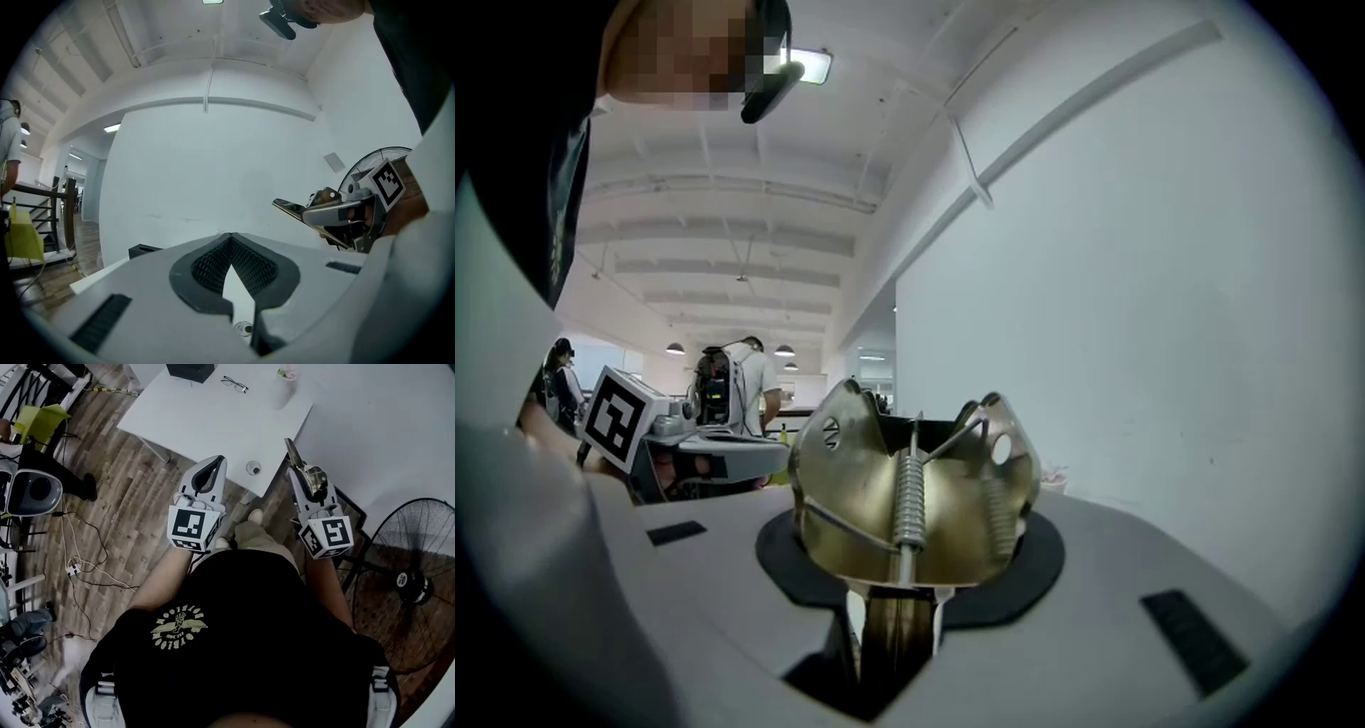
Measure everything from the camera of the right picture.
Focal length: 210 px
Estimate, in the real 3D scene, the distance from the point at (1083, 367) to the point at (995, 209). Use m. about 0.75 m
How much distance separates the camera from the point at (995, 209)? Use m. about 0.79 m
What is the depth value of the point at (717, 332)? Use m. about 4.38 m
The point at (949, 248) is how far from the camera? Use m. about 1.08 m
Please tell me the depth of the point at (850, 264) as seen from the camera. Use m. about 3.28 m
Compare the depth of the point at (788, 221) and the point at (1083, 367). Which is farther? the point at (788, 221)
